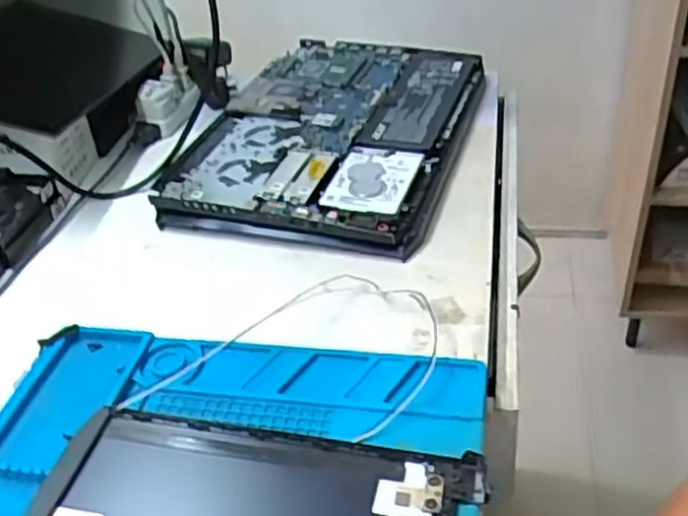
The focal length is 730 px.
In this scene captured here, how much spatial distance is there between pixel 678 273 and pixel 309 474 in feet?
3.793

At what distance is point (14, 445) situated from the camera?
473mm

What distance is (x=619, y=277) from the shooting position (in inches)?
61.48

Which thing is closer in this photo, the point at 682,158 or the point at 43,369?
the point at 43,369

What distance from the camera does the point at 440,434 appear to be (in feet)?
1.501

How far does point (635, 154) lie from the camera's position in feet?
4.632

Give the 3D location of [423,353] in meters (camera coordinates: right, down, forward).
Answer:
(0.057, 0.068, 0.522)

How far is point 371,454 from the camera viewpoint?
43.8 cm

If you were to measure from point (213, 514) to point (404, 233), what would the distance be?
11.11 inches

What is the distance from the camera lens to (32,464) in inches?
18.08

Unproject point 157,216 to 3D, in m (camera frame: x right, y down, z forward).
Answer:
(-0.175, -0.039, 0.684)

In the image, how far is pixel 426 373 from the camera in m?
0.483

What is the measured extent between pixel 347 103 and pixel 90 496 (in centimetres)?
50.7

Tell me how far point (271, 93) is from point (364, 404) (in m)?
0.493

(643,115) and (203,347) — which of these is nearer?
(203,347)

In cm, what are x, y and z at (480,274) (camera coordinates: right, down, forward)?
(10.7, 1.3, 57.4)

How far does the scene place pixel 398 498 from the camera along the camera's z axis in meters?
0.414

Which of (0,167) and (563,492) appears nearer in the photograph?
(0,167)

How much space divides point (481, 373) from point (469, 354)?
0.102ft

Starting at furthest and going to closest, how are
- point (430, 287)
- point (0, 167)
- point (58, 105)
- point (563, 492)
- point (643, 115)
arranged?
point (643, 115)
point (563, 492)
point (58, 105)
point (0, 167)
point (430, 287)

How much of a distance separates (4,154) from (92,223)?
0.125 meters

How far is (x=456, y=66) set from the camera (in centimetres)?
82.1

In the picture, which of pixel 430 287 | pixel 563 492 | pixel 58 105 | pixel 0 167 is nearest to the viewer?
pixel 430 287
